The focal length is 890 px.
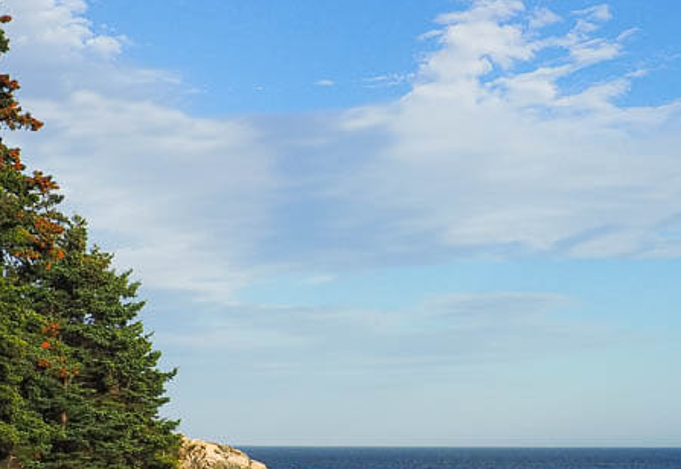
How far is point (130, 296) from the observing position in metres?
36.3

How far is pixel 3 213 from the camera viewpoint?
28292mm

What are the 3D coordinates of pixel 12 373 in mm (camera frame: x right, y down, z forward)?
(-9861, 4273, 27297)

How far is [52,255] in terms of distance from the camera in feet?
106

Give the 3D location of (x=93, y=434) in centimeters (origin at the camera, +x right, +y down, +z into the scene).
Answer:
(-871, 715, 3168)

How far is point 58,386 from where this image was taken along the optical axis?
31.6 meters

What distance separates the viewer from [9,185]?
29266 millimetres

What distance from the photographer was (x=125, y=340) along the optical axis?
34.5 m

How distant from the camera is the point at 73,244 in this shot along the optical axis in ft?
118

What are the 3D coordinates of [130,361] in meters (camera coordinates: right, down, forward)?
(-8.00, 4.93, 34.35)

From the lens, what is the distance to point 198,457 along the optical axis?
44827mm

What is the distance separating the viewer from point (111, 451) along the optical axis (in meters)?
31.5
